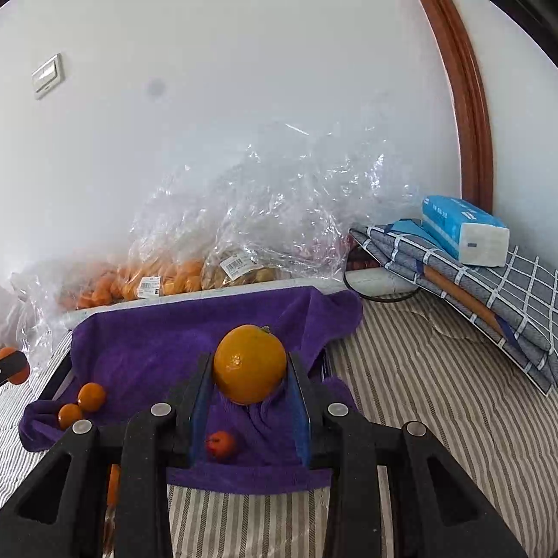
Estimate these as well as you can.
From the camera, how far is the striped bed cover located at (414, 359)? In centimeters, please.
Around 21.8 cm
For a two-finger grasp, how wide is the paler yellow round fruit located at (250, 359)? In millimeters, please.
Around 32 mm
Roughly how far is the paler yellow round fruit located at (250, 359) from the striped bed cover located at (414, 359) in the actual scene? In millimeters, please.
Around 200 mm
